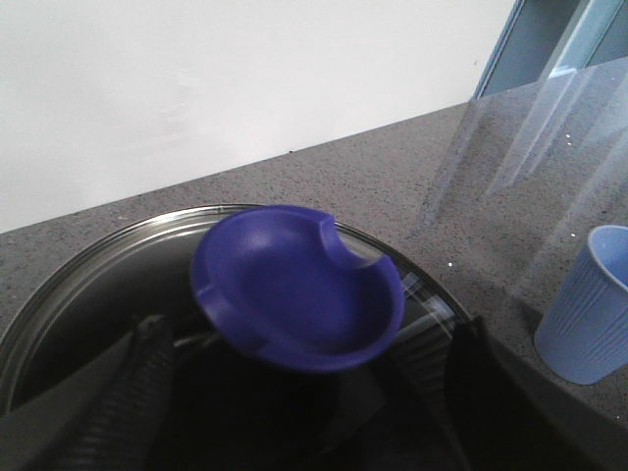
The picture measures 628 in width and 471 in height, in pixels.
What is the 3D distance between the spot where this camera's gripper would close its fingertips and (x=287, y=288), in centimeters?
3.3

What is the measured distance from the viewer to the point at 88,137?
354 mm

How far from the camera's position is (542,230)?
510 millimetres

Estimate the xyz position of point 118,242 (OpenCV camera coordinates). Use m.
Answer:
(-0.078, 0.011, 0.193)

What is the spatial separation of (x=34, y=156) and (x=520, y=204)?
0.468 meters

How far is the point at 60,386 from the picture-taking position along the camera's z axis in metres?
0.081

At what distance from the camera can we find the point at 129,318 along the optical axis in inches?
7.28

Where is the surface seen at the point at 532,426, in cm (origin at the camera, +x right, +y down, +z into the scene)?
(3.5, 3.3, 7.8)

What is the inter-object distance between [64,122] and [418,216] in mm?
319

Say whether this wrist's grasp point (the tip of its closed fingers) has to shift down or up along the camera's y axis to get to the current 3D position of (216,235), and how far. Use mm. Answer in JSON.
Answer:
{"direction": "up", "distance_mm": 27}

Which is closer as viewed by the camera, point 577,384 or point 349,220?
point 577,384

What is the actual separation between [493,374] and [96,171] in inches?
13.90

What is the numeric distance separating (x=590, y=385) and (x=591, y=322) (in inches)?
2.62

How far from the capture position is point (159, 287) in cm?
19.5

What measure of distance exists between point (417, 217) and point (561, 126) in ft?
1.215

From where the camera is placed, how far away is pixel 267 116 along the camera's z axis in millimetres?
464

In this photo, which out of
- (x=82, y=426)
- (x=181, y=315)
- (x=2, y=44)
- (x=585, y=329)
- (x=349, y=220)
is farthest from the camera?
(x=349, y=220)

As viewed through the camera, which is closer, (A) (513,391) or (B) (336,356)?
(A) (513,391)

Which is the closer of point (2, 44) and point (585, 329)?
point (2, 44)

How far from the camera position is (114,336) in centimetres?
17.9

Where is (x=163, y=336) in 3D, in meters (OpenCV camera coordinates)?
(-0.031, 0.025, 0.101)

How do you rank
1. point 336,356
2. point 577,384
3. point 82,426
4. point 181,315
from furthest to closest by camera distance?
point 577,384 → point 181,315 → point 336,356 → point 82,426

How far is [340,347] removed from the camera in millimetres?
131

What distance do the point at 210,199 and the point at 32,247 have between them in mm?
140

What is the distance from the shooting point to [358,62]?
508mm

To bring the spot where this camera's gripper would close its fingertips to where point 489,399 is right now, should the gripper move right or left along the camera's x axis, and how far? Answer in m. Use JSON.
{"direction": "right", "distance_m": 0.034}

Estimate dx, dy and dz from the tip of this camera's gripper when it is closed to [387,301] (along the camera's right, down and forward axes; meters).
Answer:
(0.021, -0.009, 0.022)
